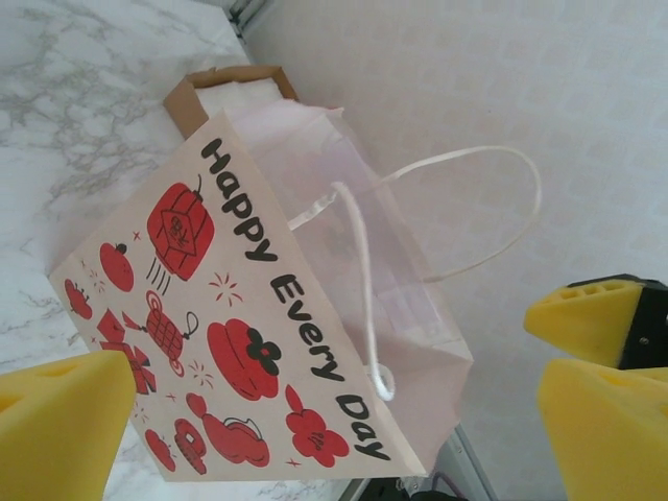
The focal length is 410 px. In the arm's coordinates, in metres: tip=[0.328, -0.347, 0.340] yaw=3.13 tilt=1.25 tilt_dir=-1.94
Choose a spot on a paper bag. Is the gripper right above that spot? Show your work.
Paper bag: at (193, 282)
Where the gripper would land: (0, 464)
Offset right in the picture ≈ 0.026 m
Offset up in the picture ≈ 0.088 m
Picture right, in the arm's axes = (cos(yaw), sin(yaw)) = (cos(3.13), sin(3.13)) = (-1.000, 0.012)
Picture up, in the arm's axes = (-sin(yaw), cos(yaw)) = (-0.012, -1.000)
Move = offset right × picture right + offset up × picture up = 0.026 × (-1.000, 0.012) + 0.088 × (-0.012, -1.000) = (-0.027, -0.088) m
New position = tip + move = (0.328, -0.347) + (-0.027, -0.088) = (0.301, -0.435) m
Length of the move = √((-0.027)² + (-0.088)²) = 0.092 m
Lined up (within 0.02 m)? 0.092 ≥ 0.02, so no
